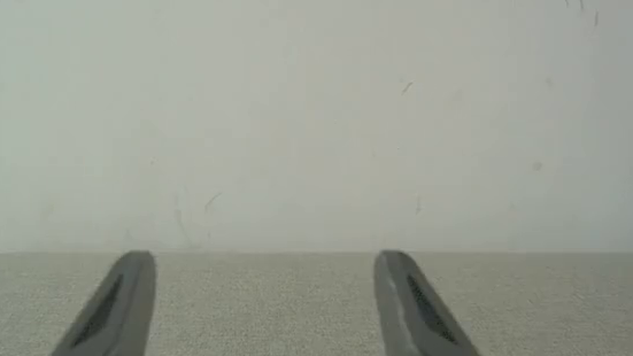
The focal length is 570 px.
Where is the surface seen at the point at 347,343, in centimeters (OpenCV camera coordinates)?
(1.9, 10.3, 35.3)

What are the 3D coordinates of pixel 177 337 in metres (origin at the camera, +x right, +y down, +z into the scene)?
(-0.088, 0.100, 0.352)

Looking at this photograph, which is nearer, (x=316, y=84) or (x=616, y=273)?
(x=616, y=273)

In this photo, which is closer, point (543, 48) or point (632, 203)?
point (543, 48)

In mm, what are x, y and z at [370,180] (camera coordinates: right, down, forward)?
(57, 4, 620)

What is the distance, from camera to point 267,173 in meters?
0.61

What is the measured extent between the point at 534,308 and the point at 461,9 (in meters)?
0.29

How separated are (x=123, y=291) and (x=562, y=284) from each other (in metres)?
0.42

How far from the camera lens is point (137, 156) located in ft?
1.93

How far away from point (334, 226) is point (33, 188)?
328 millimetres

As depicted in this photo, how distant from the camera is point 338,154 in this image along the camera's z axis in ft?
1.98

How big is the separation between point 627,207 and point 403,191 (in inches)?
10.19

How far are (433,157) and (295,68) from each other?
0.579ft

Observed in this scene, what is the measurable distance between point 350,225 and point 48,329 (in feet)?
1.16

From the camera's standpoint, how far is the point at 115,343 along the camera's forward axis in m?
0.08

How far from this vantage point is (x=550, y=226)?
66.0 centimetres

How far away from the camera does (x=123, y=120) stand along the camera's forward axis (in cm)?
57.1

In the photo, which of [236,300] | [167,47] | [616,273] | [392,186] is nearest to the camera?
[236,300]

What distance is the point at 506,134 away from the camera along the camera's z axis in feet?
2.01

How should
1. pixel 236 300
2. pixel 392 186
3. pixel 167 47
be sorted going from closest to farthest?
pixel 236 300 → pixel 167 47 → pixel 392 186

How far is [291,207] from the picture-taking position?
62.4cm

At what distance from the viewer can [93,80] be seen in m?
0.55

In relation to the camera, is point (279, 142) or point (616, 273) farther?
point (279, 142)
